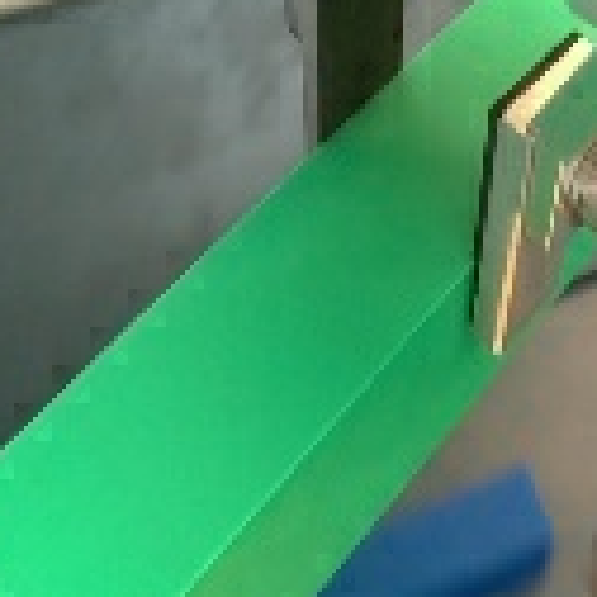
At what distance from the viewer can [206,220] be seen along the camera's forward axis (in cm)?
45.7

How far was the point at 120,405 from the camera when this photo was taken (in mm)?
136

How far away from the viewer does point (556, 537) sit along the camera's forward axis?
404 millimetres

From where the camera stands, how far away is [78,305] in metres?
0.452

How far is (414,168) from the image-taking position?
15.6 centimetres

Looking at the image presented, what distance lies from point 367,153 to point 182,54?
31.4 centimetres

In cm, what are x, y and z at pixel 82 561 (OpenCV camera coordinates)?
(-3.4, 3.2, 12.1)

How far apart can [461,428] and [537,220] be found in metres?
0.334

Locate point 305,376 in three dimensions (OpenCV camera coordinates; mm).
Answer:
(1, 11, 133)

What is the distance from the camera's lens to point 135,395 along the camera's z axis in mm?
136

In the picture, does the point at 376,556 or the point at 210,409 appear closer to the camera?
the point at 210,409

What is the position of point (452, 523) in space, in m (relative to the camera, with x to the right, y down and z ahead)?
(0.080, 0.088, 0.377)

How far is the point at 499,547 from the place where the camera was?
0.367m

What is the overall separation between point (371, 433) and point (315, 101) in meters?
0.056

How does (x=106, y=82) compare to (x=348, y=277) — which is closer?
(x=348, y=277)

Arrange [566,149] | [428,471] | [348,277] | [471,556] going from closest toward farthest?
[566,149]
[348,277]
[471,556]
[428,471]

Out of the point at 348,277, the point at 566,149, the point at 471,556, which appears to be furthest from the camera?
the point at 471,556

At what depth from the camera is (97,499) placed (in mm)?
127

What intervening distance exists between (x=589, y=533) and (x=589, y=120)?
13.03 inches

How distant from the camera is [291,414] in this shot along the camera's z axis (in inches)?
5.11

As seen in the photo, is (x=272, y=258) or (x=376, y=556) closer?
(x=272, y=258)

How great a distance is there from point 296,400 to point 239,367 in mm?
12
